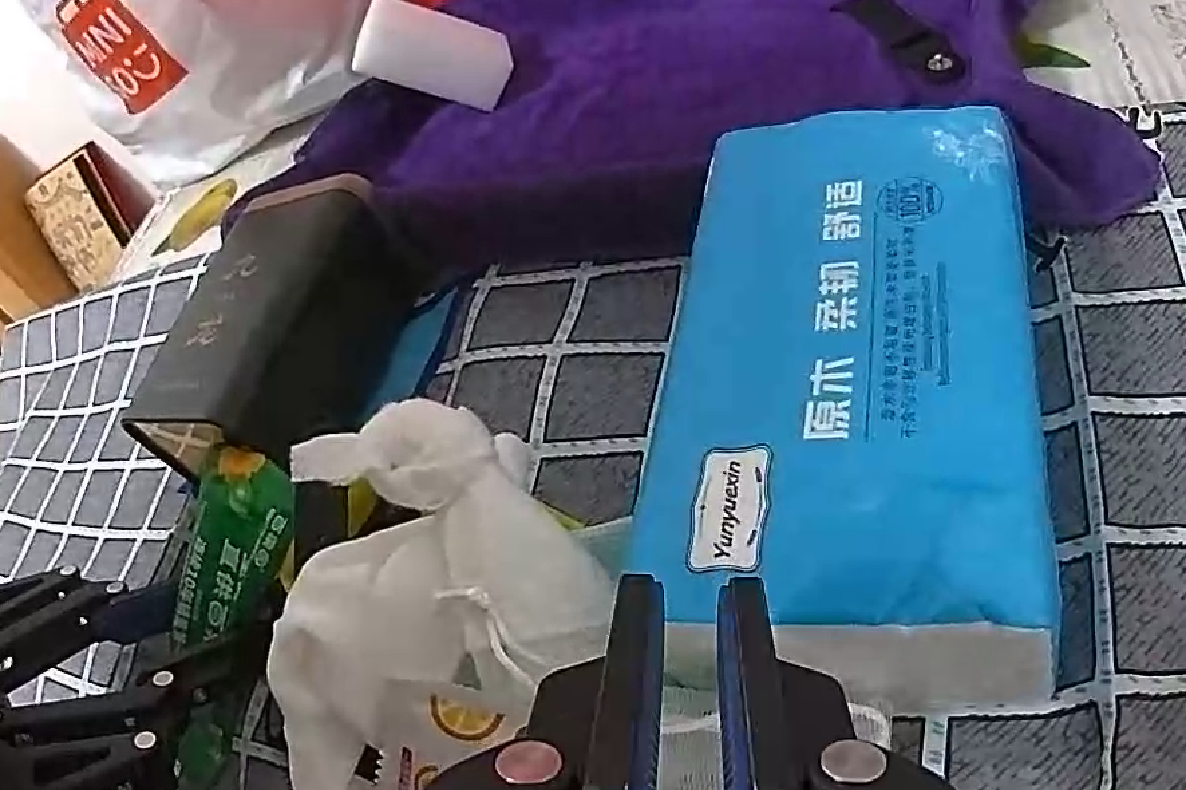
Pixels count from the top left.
How broad is the blue tissue pack @ (846, 442)? Measure in centimeters. 8.4
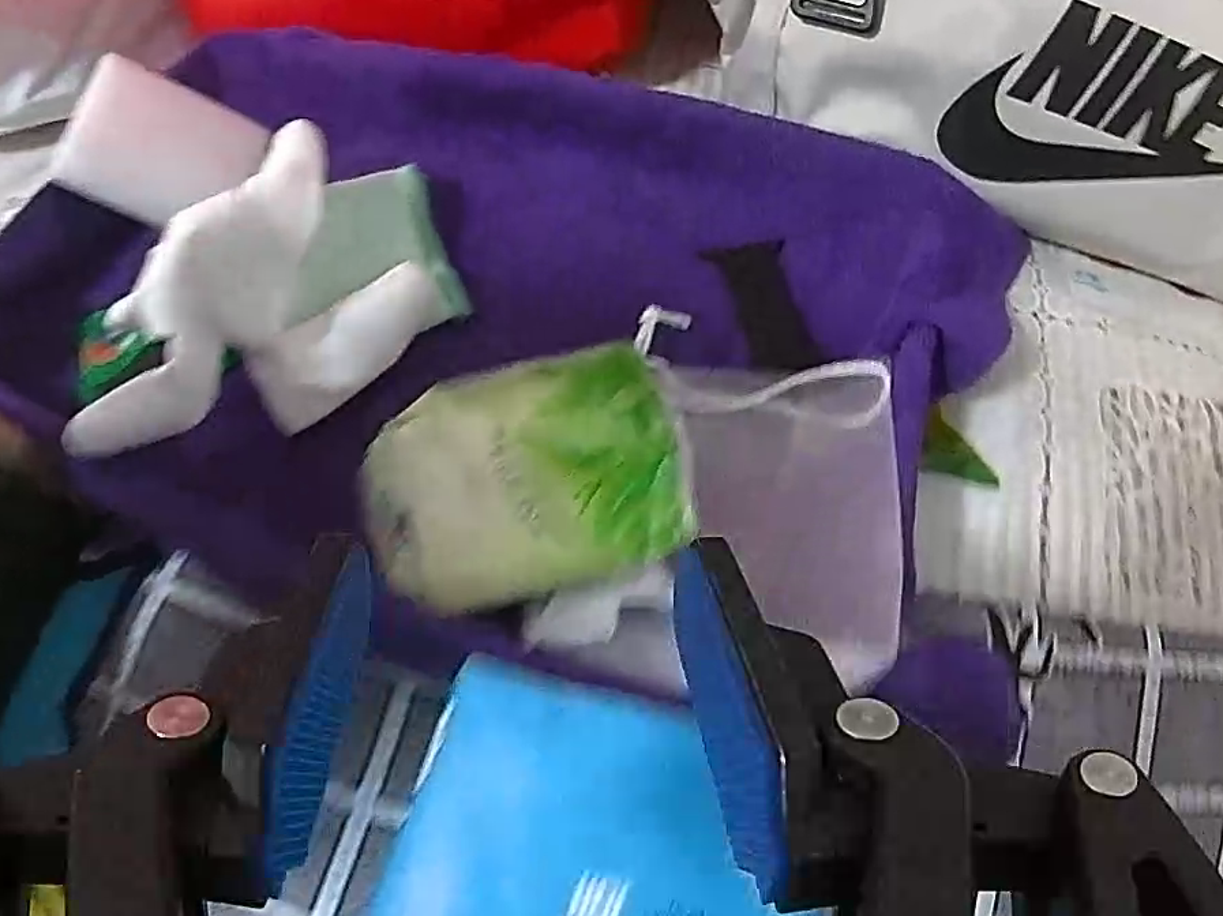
How broad is the green packet @ (531, 477)? Measure in centimeters. 5.9
